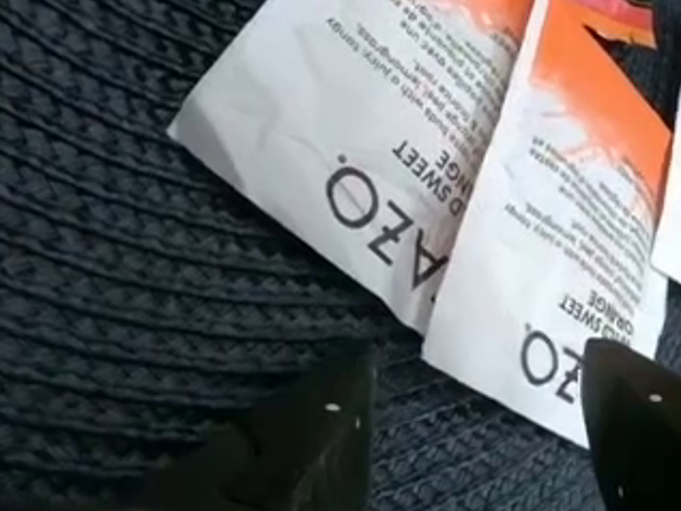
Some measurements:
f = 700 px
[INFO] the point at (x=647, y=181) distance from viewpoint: 15 centimeters
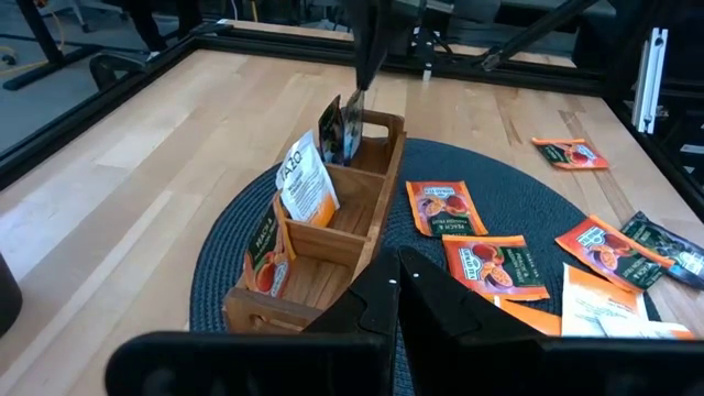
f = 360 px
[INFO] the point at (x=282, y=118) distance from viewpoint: 47 centimeters
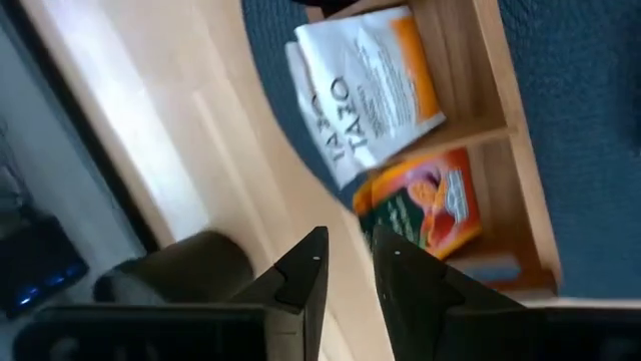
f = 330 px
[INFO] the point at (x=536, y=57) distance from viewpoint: 17 centimeters
